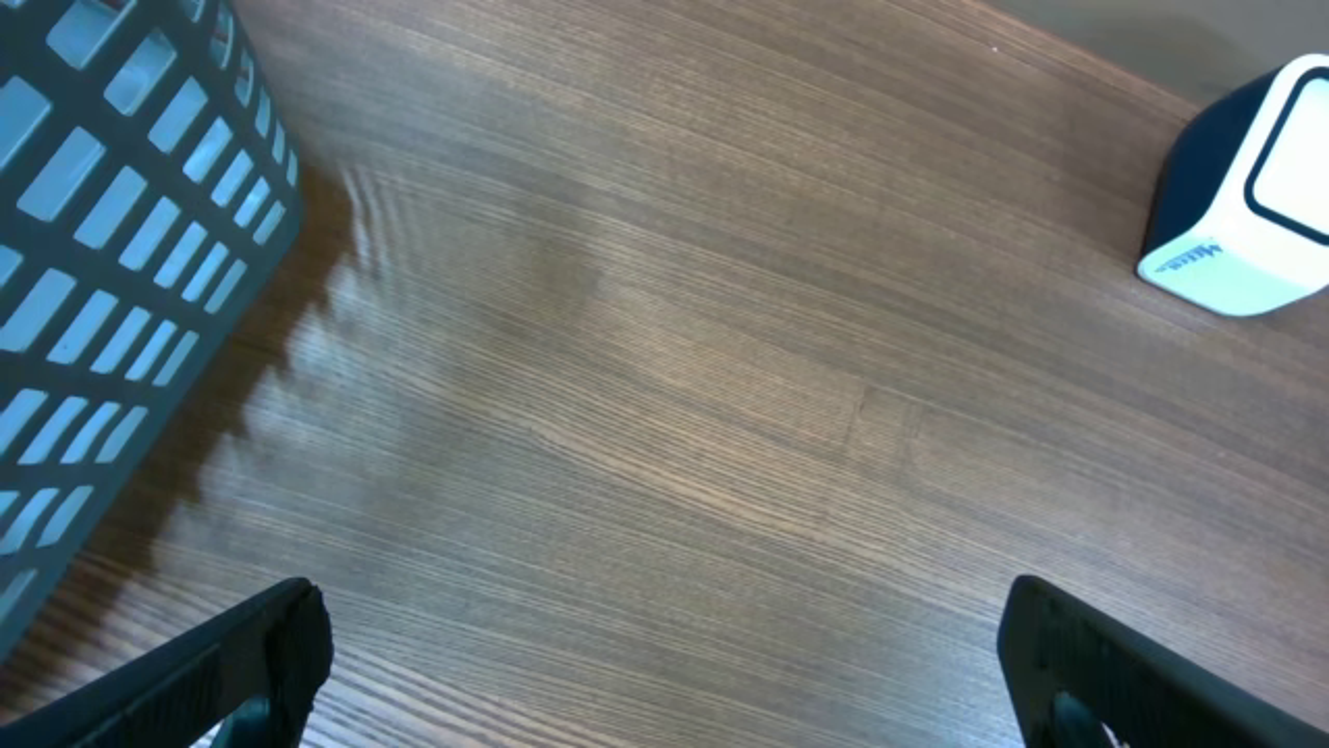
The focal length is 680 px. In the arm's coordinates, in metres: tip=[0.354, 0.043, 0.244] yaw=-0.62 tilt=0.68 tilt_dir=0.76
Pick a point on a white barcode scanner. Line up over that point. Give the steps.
White barcode scanner: pixel (1238, 225)
Spot straight below the gripper: (584, 542)
Offset right in the image ~ 0.352 m
Offset up in the image ~ 0.175 m
Image right, in the arm's axes = (cos(yaw), sin(yaw)) = (cos(-0.62), sin(-0.62)) = (0.814, -0.581)
Image up, in the arm's axes = (-sin(yaw), cos(yaw)) = (0.581, 0.814)
Move = offset right * image right + offset up * image up = 0.352 * (0.814, -0.581) + 0.175 * (0.581, 0.814) = (0.388, -0.062) m
Goal = tip + move = (0.354, 0.043) + (0.388, -0.062) = (0.742, -0.019) m
Length of the move = sqrt(0.388**2 + (-0.062)**2) = 0.393 m
Lined up before the move (within 0.02 m)? 0.393 >= 0.02, so no
